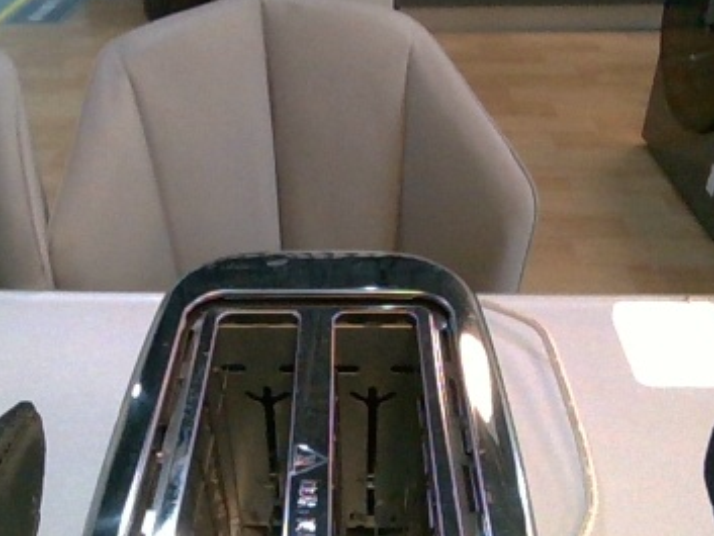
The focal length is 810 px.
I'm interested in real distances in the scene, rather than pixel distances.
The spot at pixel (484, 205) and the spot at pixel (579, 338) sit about 9.4 in from each other.
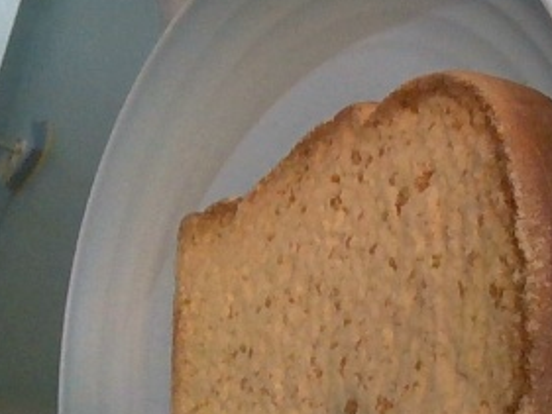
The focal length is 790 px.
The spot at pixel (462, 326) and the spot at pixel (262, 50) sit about 5.4 in from each other.
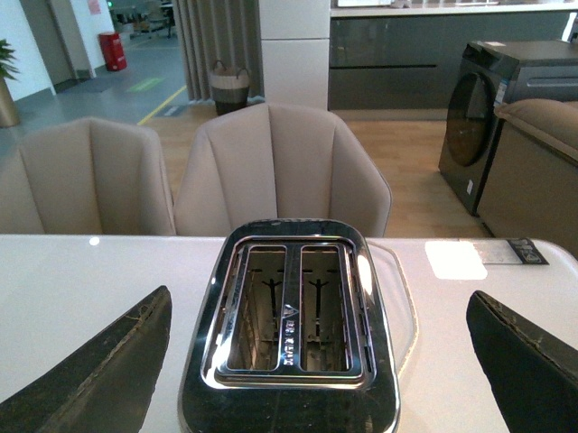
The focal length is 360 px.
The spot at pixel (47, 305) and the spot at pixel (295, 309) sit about 19.7 in from each other.
